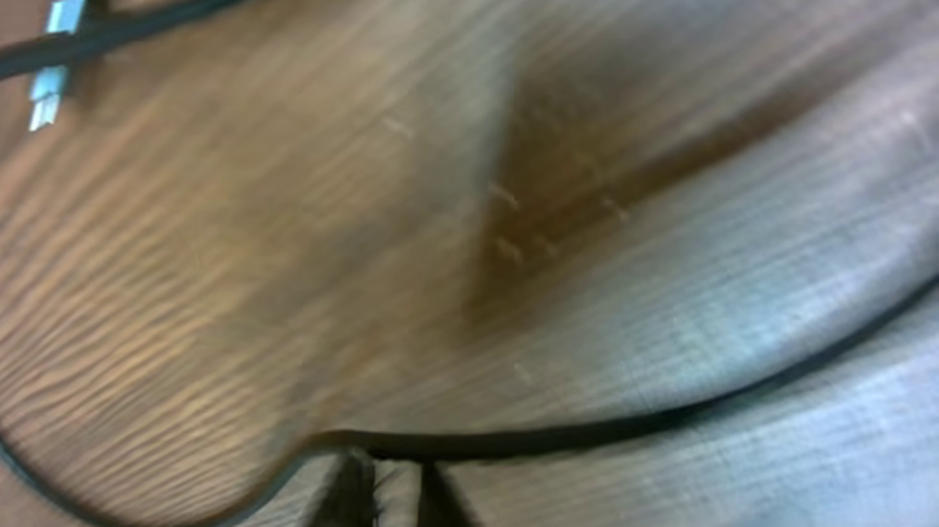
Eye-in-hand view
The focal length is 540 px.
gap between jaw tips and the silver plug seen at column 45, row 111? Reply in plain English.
Distance from the fingertips to the silver plug seen at column 45, row 111: 0.122 m.
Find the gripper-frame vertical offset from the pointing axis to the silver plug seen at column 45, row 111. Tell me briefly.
Shift 0.055 m up.
